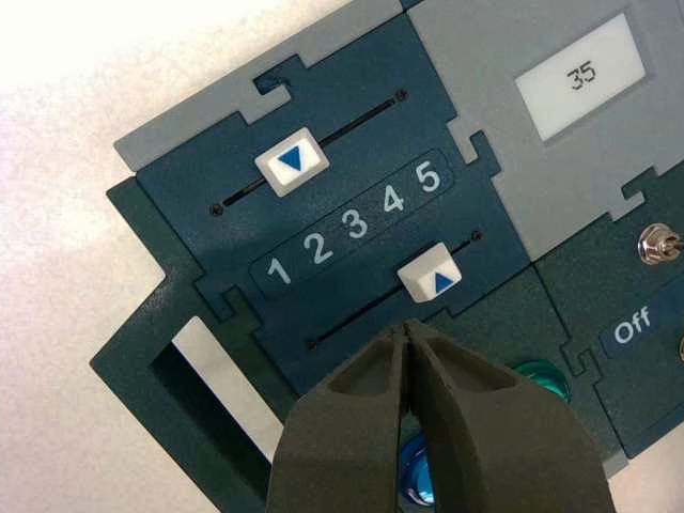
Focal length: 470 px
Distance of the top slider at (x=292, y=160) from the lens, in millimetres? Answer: Maybe 136 mm.
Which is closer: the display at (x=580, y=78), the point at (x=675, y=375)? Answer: The display at (x=580, y=78) is nearer.
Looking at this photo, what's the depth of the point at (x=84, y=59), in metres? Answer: The depth is 0.215 m.
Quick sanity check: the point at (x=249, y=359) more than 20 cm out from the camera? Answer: No.
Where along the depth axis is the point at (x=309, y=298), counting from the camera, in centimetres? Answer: Estimated at 16.1 cm.
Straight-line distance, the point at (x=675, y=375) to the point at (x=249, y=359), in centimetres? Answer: Estimated: 18.3 cm.
